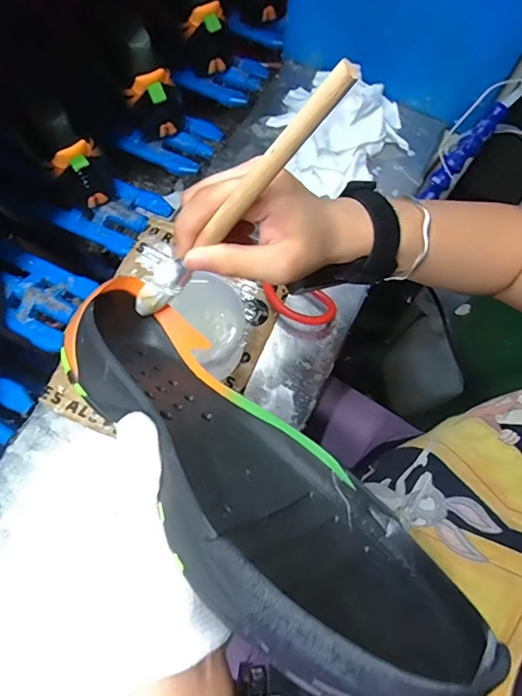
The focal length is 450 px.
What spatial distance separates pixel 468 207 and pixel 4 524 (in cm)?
47.2

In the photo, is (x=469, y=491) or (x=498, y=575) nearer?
(x=498, y=575)

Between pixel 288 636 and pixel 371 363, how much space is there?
4.051ft

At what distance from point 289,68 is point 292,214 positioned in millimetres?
511

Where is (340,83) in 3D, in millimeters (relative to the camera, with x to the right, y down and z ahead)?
(31, -102, 173)

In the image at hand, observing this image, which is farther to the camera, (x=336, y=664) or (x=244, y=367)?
(x=244, y=367)

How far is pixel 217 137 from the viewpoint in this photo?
61.3cm

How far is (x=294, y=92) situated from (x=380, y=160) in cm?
15.1

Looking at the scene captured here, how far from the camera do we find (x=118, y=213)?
0.55m

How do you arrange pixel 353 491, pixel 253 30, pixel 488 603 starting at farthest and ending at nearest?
pixel 253 30 > pixel 353 491 > pixel 488 603

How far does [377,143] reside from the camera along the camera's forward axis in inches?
21.97

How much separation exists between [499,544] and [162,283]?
227mm

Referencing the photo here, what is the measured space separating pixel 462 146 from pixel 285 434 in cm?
39.7

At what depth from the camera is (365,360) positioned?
1323mm

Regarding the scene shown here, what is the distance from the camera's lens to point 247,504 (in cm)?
20.3

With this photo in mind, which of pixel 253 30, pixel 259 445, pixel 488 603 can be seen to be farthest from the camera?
pixel 253 30

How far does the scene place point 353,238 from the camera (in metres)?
0.28

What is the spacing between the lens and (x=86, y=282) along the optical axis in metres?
0.53

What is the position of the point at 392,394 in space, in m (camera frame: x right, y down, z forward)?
(0.377, 0.133, 1.285)

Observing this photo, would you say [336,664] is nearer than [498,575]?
Yes

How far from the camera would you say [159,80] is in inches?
19.98

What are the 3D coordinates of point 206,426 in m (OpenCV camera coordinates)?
(-0.030, 0.043, 0.244)

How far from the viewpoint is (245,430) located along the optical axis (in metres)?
0.25
